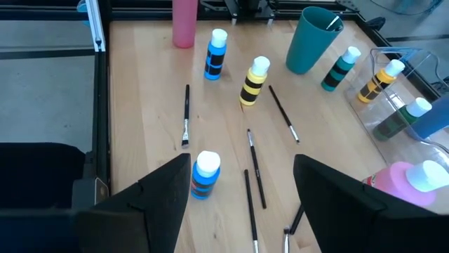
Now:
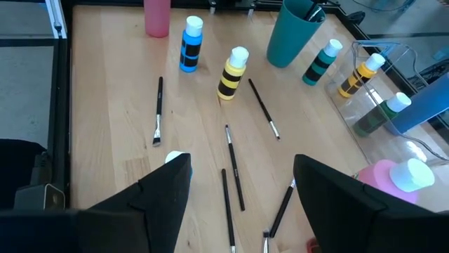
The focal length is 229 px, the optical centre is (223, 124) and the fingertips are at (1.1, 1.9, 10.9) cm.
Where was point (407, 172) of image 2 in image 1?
[422, 173]
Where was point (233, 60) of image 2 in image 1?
[255, 69]
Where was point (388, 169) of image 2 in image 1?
[404, 170]
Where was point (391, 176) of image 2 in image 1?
[407, 177]
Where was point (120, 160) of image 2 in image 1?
[153, 160]
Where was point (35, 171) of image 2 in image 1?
[86, 167]
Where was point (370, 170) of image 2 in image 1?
[386, 171]
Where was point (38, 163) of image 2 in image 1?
[88, 160]
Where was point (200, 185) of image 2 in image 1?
[225, 184]
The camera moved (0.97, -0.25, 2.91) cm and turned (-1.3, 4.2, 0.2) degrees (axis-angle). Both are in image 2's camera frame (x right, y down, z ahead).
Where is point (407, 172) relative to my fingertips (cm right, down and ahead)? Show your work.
Same point in image 1: (422, 173)
Lens distortion: small, but the point shifts too little to triangulate reliably
Depth by eye ≈ 21.3 cm
Right of the camera ≈ 17.4 cm
Down from the camera ≈ 4.5 cm
Offset = (right, down, depth) - fingertips = (17.4, 4.5, 21.3) - (1.1, 1.9, 10.9) = (16.3, 2.6, 10.4) cm
Between the fingers? no
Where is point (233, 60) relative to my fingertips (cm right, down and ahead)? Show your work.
Same point in image 1: (255, 69)
Lens distortion: small
Without the rotation = (255, 69) rotated by (1.3, -4.2, -0.2) degrees = (238, 64)
Shift in x = 238 - 233 = 5 px, too small to triangulate
Depth by eye ≈ 35.1 cm
Right of the camera = (x - centre x) · depth / focal length = (233 - 223) · 35.1 / 229 = 1.5 cm
Down from the camera = (y - centre y) · depth / focal length = (60 - 124) · 35.1 / 229 = -9.8 cm
Offset = (right, down, depth) - fingertips = (1.5, -9.8, 35.1) - (1.1, 1.9, 10.9) = (0.4, -11.7, 24.2) cm
Between the fingers? no
